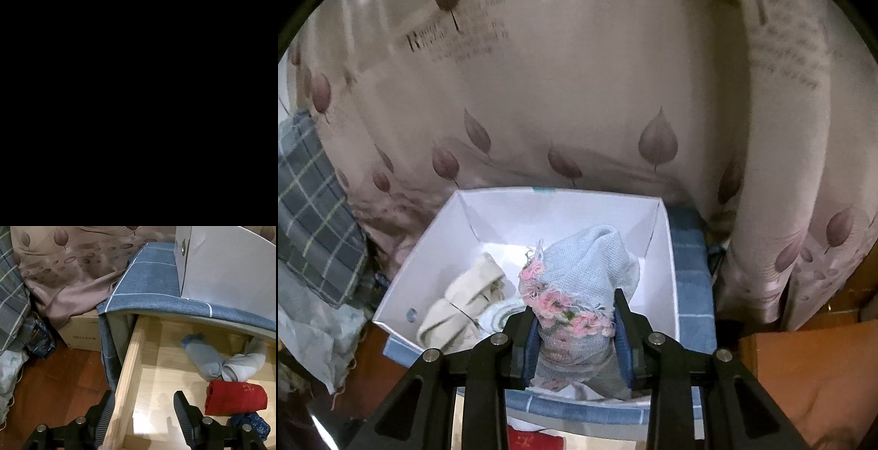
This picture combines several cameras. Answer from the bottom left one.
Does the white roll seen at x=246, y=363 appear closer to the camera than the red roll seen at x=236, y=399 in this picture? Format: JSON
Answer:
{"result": false}
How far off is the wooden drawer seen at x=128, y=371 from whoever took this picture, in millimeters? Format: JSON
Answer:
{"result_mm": 183}
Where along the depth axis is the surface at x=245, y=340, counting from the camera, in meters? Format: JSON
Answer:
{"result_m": 0.277}
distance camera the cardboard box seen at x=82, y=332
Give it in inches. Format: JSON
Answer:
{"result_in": 22.2}
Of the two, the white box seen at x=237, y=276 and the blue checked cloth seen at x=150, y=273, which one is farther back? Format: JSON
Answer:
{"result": "blue checked cloth"}
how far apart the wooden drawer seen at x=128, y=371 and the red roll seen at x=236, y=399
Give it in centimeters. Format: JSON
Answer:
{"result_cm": 17.8}
